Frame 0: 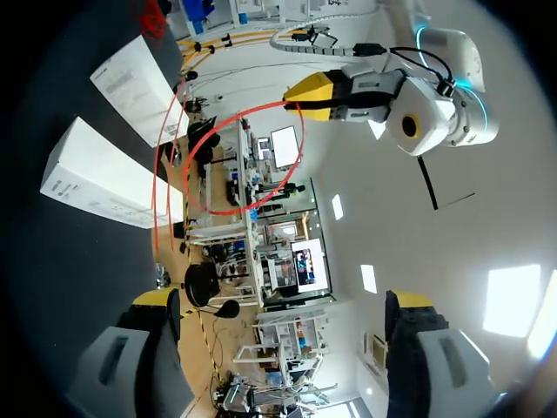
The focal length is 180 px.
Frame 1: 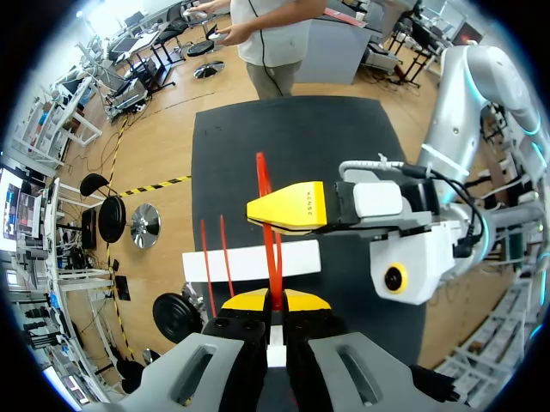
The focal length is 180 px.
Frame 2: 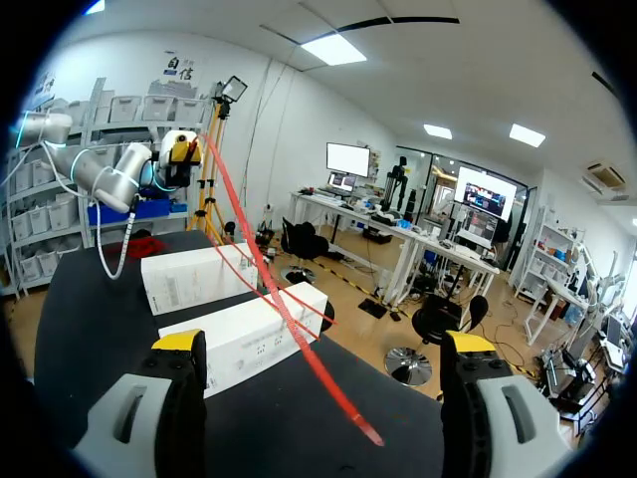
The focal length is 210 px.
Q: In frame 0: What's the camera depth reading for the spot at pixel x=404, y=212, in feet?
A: 7
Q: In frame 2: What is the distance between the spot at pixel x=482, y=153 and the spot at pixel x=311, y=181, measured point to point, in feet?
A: 14
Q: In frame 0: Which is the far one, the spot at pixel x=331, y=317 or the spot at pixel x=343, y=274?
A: spot at pixel x=343, y=274
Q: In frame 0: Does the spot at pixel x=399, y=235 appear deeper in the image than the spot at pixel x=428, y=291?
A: yes
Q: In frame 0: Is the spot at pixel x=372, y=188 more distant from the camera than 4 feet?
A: yes
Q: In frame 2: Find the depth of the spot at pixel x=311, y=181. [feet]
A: 12
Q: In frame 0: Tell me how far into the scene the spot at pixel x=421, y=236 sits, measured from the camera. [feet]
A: 6
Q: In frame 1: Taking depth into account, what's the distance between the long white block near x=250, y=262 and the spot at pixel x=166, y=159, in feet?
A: 5
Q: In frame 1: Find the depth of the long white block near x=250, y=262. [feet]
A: 1
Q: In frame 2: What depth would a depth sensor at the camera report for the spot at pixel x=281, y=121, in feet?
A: 9
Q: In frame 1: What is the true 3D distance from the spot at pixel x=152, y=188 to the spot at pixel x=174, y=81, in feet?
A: 5
